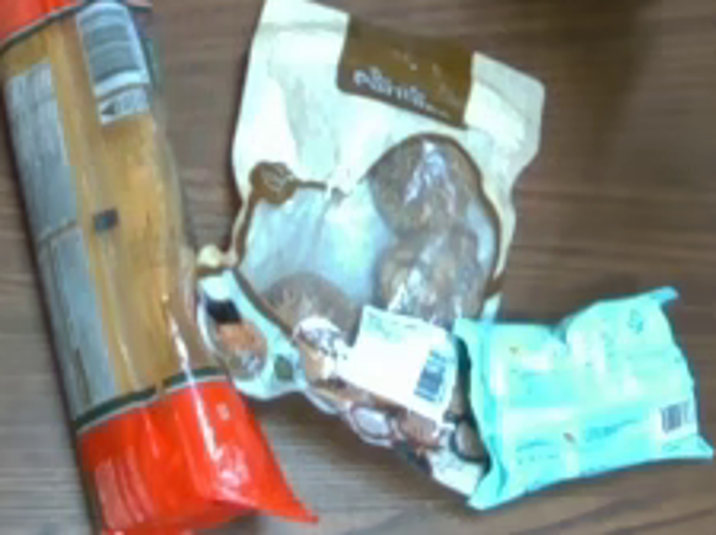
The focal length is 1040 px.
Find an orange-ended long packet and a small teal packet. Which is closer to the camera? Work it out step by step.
Orange-ended long packet: pixel (173, 447), depth ≈ 38.9 cm
Small teal packet: pixel (583, 383), depth ≈ 45.9 cm
Compare the depths: 38.9 < 45.9
Closer to the camera: orange-ended long packet
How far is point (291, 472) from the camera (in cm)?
44.6
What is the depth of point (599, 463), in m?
0.450
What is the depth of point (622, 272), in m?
0.519
